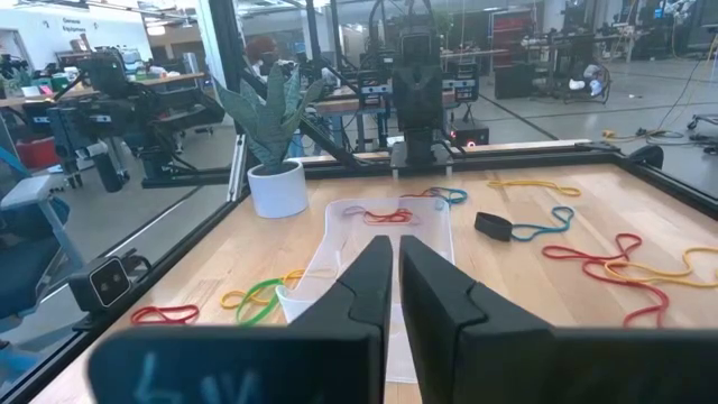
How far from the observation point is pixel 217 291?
0.428 meters

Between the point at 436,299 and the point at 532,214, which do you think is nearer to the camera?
the point at 436,299

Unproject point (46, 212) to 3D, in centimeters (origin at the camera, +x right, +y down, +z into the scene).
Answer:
(-106.6, 4.2, 123.5)

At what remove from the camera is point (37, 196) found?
4.011ft

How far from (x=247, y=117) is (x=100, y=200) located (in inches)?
148.24

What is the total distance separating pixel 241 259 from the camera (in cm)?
49.4

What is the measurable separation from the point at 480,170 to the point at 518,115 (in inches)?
145.82

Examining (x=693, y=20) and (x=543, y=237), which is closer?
(x=543, y=237)

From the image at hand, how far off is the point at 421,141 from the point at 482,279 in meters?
0.396

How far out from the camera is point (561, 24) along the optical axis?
14.116 feet

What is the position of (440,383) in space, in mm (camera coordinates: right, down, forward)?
(17, 36, 72)

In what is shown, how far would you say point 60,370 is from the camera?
1.109 feet

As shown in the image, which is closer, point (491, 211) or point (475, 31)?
point (491, 211)

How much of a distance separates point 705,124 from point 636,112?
0.531 m

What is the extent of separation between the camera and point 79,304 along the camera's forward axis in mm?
386

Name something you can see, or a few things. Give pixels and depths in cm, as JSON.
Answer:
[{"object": "bin", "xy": [381, 226], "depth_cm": 54.8}]

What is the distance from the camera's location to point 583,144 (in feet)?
2.529

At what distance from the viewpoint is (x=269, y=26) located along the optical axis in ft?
6.716
